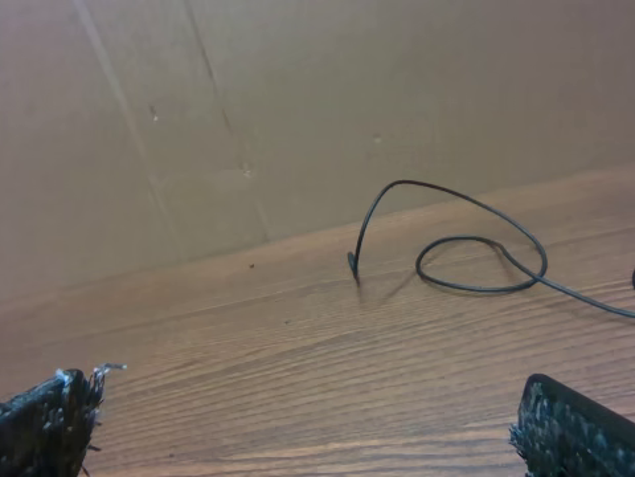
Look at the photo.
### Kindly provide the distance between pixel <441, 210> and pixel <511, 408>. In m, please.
Close to 0.341 meters.

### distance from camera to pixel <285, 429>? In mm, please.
That's 329 millimeters.

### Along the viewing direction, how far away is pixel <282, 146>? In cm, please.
I'd estimate 60.1 centimeters.

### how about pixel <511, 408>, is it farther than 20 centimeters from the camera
yes

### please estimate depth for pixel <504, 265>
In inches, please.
About 17.2 inches.

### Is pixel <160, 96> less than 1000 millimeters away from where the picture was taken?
yes

